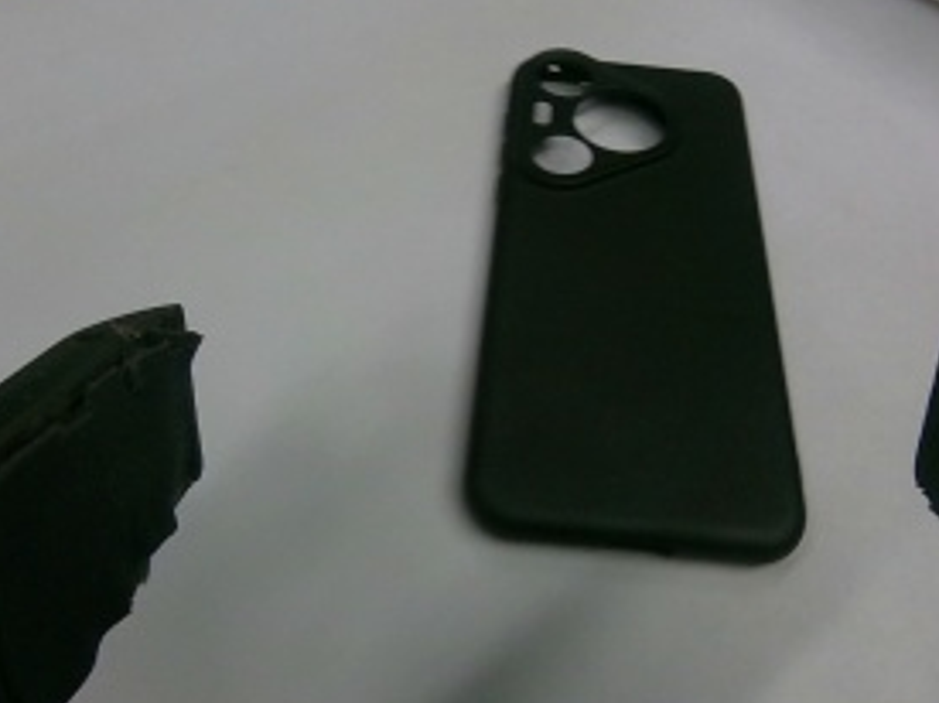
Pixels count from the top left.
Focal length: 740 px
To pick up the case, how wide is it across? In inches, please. 2.9 inches.
